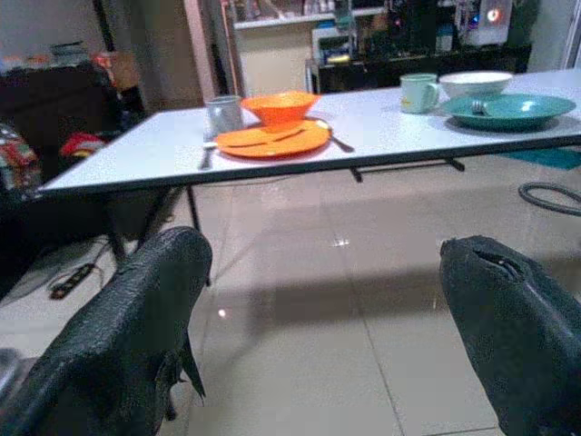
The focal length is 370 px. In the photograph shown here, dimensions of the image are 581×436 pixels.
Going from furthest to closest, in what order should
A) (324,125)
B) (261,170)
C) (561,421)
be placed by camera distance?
1. (324,125)
2. (261,170)
3. (561,421)

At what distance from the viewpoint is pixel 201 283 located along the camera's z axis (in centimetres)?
9.9

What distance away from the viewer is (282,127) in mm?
797

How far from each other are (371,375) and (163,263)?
1.064 metres

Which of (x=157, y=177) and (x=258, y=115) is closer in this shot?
(x=157, y=177)

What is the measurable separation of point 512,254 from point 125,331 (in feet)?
0.251

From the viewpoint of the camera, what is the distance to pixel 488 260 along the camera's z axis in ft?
0.264

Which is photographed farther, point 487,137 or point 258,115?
point 258,115

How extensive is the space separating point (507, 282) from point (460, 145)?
23.99 inches

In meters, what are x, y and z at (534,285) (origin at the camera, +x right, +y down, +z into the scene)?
(0.045, 0.012, 0.069)

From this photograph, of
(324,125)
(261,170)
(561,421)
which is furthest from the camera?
(324,125)

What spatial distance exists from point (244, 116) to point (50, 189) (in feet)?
1.469

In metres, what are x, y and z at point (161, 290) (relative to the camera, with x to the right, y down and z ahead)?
(-0.026, 0.014, 0.073)

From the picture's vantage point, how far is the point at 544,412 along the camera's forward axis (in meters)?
0.064

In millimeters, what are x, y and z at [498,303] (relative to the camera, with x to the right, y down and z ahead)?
(41, 17, 74)

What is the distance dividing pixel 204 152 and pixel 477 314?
27.01 inches

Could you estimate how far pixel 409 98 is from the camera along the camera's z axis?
84.9 cm

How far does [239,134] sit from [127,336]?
73.2cm

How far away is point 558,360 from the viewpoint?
2.37 inches

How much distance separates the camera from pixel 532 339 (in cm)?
6.6

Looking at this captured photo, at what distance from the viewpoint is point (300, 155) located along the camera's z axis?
647 mm

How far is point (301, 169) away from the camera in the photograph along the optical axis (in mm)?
626

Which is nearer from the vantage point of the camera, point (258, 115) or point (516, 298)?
point (516, 298)
